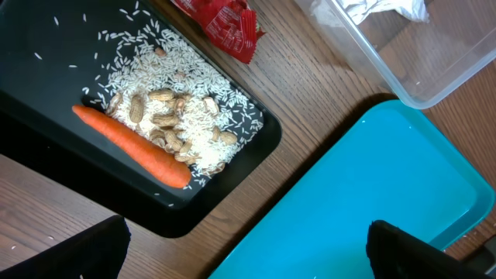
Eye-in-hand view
In the wrist view, how should the gripper be shifted to sit in line with the red snack wrapper?
left: 1.8 centimeters and up: 7.1 centimeters

From the fingertips, how far forward (along the gripper axis) is the black tray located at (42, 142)?
~15.4 centimeters

Exercise: find the lateral displacement from the fingertips to the black tray.
left: 20.9 centimeters

